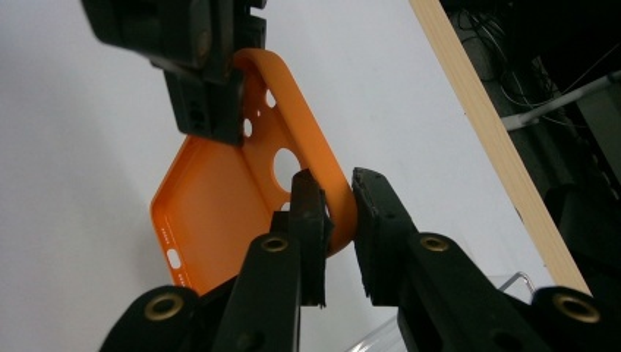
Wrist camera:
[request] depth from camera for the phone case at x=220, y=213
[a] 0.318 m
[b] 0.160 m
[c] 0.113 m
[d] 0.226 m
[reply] b
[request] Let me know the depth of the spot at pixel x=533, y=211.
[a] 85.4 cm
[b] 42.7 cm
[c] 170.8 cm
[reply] b
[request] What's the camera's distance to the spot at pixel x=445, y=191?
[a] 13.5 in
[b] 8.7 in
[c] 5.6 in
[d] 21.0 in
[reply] a
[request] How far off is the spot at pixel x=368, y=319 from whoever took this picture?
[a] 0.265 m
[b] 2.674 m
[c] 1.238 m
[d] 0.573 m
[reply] a
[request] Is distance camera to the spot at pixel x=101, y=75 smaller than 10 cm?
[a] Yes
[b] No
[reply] b
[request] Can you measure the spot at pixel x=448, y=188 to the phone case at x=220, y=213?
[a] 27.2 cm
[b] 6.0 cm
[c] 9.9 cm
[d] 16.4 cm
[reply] a
